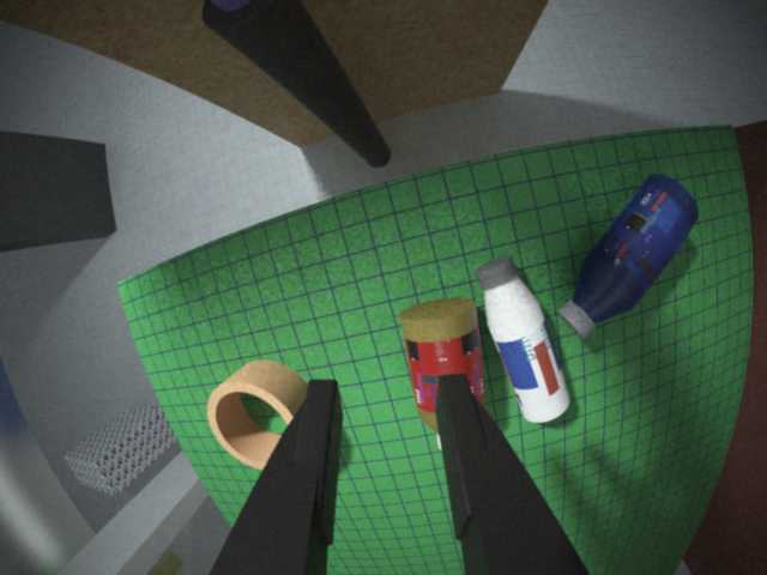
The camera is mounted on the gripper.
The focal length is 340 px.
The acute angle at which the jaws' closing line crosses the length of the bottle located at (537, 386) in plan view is 66 deg.
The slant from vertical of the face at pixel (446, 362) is 88 deg.
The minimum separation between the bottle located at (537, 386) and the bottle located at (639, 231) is 1.2 centimeters.
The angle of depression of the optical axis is 77 deg.
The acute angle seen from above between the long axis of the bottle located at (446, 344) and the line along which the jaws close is 81 deg.
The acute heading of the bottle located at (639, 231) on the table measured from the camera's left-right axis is 49 deg.
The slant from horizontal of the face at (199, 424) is 0 deg.
